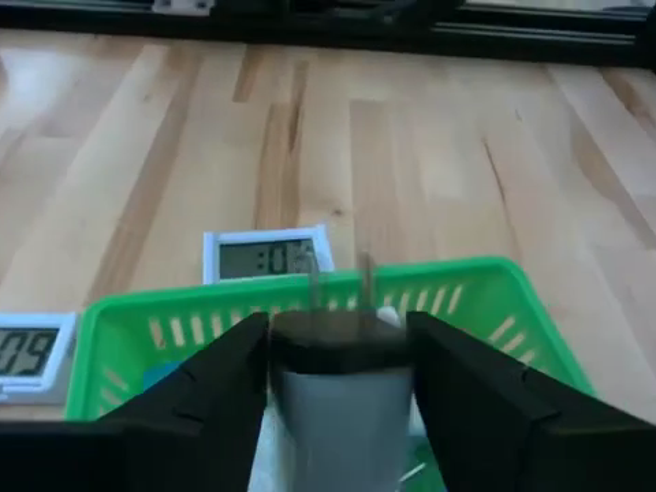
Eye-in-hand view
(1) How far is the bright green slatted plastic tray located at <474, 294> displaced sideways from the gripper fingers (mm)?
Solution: right 56 millimetres
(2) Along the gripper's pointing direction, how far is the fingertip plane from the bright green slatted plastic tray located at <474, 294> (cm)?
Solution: 5.6 centimetres
